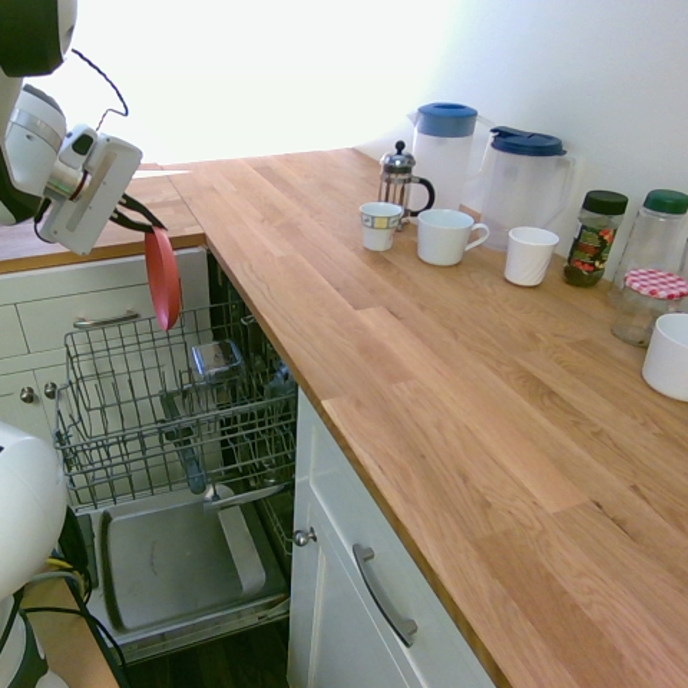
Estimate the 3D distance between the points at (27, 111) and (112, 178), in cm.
19.3
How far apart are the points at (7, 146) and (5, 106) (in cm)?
13.6
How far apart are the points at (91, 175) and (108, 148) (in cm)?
5.0
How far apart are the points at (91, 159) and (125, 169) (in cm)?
5.8
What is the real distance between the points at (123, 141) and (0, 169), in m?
0.272
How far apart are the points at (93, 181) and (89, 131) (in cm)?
7.8
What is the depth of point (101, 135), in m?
0.846
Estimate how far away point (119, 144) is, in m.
0.858
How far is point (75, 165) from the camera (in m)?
0.828
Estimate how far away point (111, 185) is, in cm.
88.6
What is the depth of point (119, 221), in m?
0.926
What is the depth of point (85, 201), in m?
0.881
